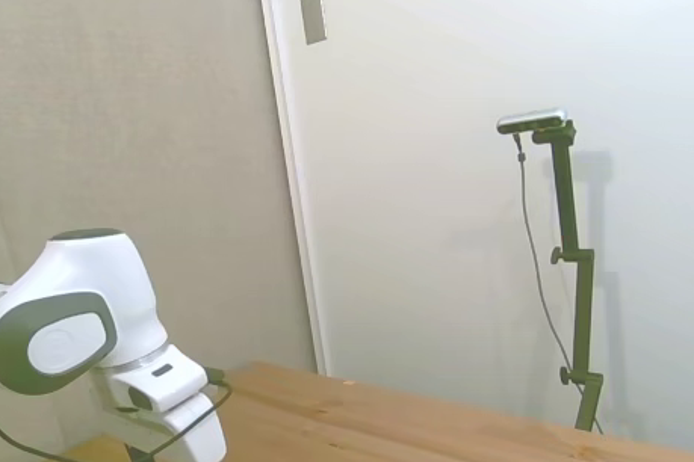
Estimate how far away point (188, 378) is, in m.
0.60
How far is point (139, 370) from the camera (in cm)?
60.1
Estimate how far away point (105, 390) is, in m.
0.61
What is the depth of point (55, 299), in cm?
52.6
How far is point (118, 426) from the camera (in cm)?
68.5
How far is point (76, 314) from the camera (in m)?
0.53
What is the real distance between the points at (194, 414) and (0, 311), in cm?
19.7
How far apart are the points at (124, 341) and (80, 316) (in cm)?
6.6
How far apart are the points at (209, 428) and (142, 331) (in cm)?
11.9
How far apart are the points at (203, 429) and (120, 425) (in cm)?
14.2
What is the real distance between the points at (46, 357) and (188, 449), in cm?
16.3
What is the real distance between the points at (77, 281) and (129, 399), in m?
0.13
